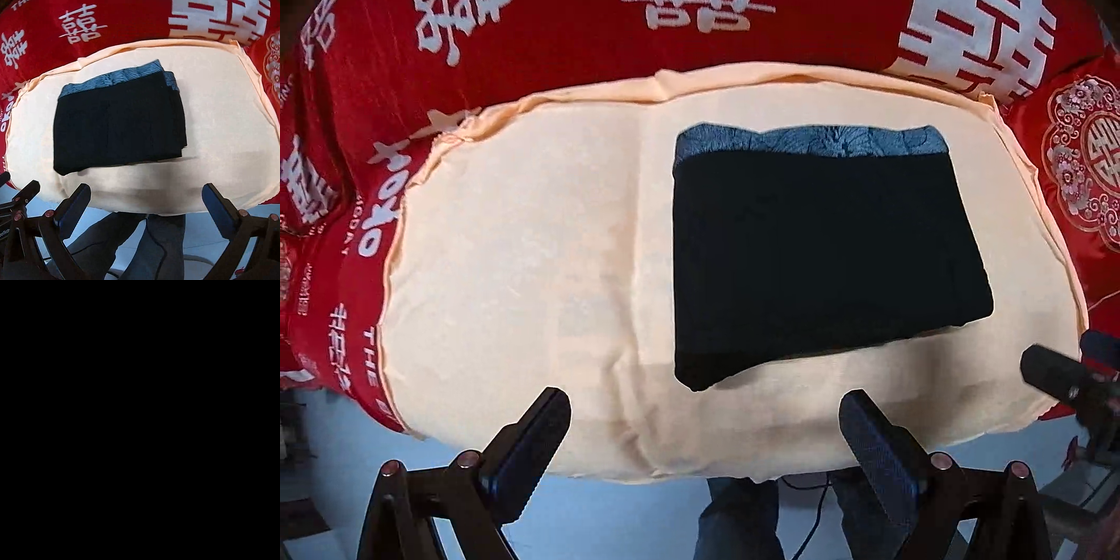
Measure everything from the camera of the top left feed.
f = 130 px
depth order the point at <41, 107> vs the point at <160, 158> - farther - the point at <41, 107>
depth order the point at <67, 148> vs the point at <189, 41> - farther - the point at <189, 41>
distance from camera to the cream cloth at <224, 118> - 340 mm
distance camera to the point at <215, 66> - 376 mm
